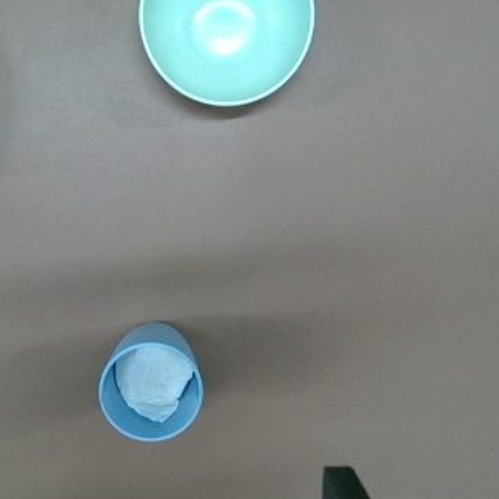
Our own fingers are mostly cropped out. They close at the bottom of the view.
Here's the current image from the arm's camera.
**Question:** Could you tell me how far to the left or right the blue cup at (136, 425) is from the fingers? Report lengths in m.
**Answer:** left: 0.031 meters

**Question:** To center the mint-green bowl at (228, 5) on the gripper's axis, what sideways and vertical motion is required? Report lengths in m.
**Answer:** right: 0.044 meters and up: 0.238 meters

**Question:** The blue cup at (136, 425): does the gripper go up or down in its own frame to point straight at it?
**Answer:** down

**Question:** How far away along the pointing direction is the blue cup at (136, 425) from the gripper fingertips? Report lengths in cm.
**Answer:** ~31.2 centimeters

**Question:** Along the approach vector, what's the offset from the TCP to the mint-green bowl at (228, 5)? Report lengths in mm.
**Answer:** ~348 millimeters

